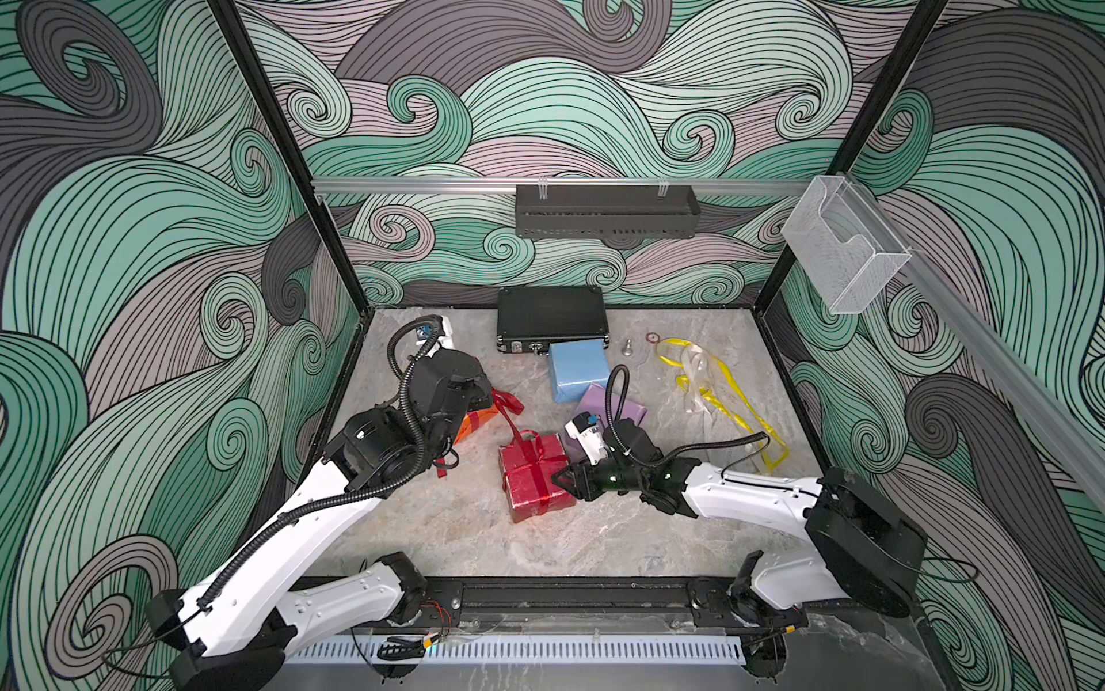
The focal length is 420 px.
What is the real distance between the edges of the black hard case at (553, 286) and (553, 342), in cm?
20.2
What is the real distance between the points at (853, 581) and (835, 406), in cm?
64.4
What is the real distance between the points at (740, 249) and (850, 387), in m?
0.43
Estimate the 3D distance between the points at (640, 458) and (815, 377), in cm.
67.1
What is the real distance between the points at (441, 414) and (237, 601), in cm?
23.9
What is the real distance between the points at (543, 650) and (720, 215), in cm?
101.3
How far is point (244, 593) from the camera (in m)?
0.38
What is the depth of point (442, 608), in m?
0.73
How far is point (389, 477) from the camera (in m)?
0.42
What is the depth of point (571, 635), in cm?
72.5
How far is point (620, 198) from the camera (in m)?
0.98
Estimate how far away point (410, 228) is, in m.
1.08
